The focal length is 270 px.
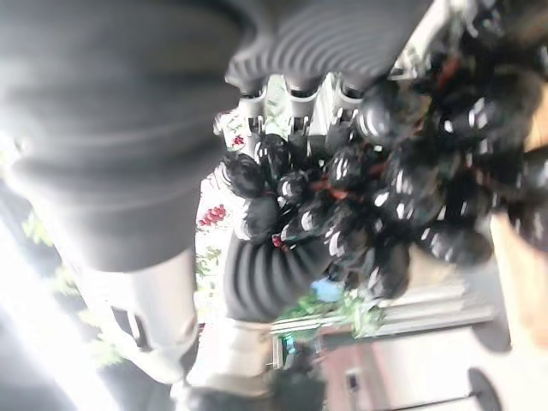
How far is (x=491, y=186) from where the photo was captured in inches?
5.15

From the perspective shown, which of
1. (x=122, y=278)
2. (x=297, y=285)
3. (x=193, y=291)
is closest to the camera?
(x=122, y=278)

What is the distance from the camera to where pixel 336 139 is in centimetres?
15.7

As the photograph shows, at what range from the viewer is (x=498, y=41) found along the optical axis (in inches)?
4.55

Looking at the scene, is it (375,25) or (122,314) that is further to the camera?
(122,314)

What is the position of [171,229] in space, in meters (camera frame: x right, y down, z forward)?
(-0.026, 0.003, 0.077)

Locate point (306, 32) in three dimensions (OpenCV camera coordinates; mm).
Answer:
(11, -47, 68)

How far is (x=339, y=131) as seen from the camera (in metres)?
0.151

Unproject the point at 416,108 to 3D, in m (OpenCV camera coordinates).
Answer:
(0.064, -0.046, 0.113)

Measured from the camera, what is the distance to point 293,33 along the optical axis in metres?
0.068

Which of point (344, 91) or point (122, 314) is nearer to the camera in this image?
point (122, 314)

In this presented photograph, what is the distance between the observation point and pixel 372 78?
9.1cm

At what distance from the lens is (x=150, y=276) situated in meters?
0.085

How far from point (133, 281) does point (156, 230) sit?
2.2 cm

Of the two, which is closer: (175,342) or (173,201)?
(173,201)

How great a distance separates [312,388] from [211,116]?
0.241 m

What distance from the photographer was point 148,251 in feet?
0.256

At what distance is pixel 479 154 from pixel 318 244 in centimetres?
9.1

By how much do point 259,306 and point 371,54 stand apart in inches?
6.15

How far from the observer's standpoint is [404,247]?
0.473ft

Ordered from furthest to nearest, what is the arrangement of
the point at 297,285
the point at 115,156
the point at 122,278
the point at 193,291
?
the point at 297,285, the point at 193,291, the point at 122,278, the point at 115,156

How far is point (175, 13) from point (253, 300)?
6.55 inches

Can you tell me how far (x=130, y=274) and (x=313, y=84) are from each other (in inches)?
4.70
